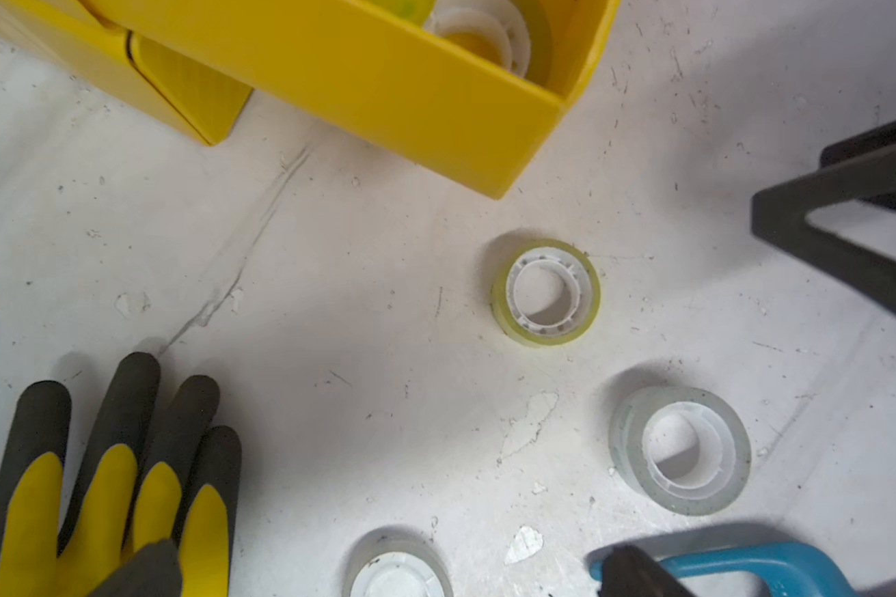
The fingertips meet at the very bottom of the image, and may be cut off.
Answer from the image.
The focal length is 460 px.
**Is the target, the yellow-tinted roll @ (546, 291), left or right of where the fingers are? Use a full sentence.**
To line up with the yellow-tinted roll @ (546, 291), the gripper must shift right.

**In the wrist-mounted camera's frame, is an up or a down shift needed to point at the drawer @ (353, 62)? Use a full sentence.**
Per the wrist feed, pointing the jaws at the drawer @ (353, 62) needs a move up.

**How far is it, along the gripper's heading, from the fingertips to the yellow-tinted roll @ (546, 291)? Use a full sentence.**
Counting only the direction the gripper points, the yellow-tinted roll @ (546, 291) is ahead of the jaw tips by 12.6 centimeters.

